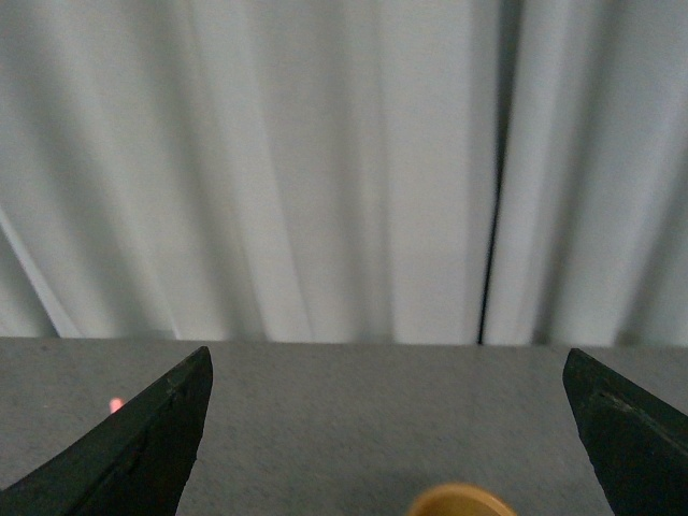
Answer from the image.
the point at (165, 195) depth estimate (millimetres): 550
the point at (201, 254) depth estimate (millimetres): 603
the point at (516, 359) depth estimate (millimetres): 576
